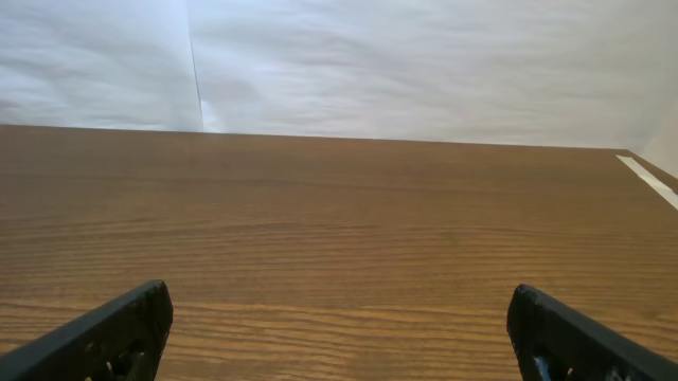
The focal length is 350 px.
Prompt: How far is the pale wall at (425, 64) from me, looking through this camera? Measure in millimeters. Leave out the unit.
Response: 566

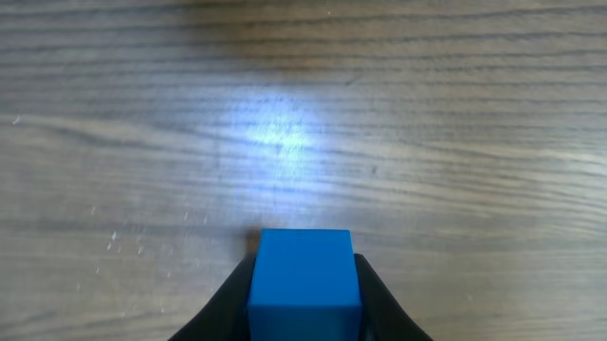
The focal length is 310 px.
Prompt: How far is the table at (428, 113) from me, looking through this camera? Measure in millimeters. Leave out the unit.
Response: 186

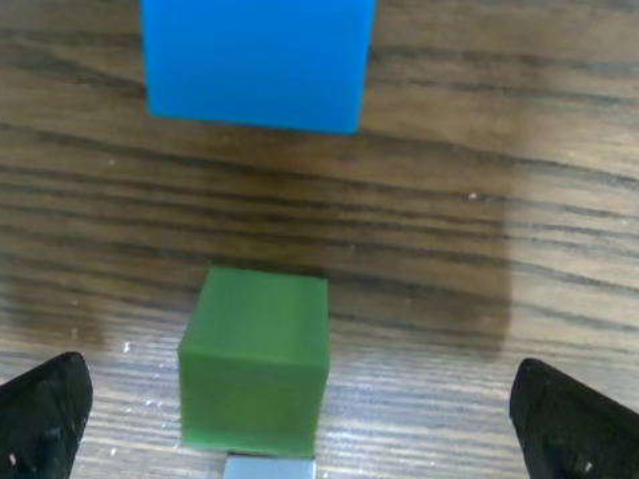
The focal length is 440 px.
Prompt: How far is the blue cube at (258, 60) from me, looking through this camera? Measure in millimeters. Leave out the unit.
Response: 50

